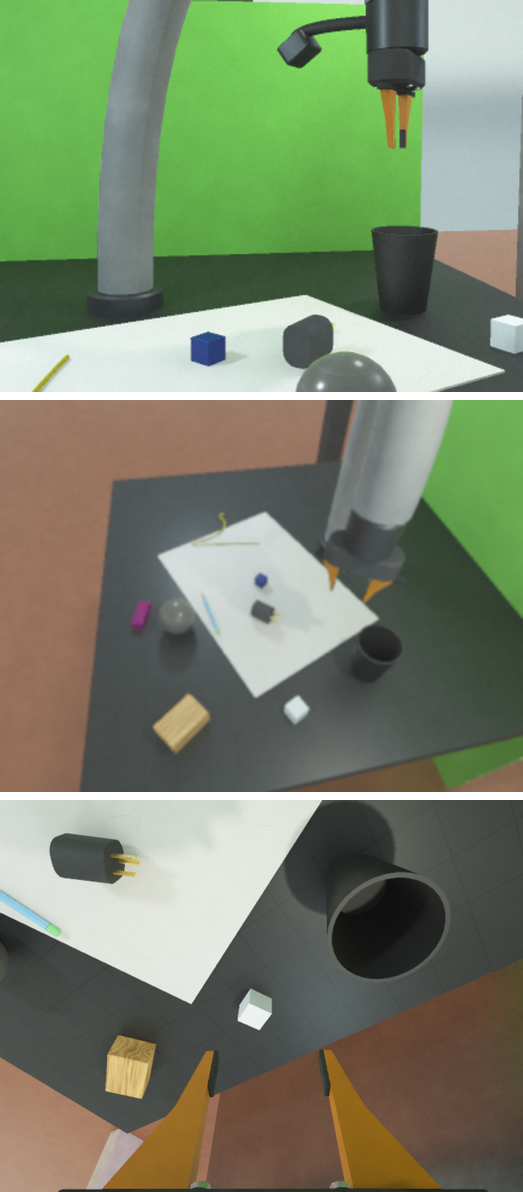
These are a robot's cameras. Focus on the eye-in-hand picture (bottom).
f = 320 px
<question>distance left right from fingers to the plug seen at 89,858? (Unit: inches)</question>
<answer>5.1 in to the left</answer>
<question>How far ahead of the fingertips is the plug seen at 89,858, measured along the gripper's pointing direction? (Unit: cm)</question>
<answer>Around 15.2 cm</answer>
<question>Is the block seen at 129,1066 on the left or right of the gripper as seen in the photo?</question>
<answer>Left</answer>
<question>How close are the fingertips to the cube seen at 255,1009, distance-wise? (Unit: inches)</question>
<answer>Around 7.7 in</answer>
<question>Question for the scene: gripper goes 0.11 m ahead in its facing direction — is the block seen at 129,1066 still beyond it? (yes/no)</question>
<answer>Yes</answer>
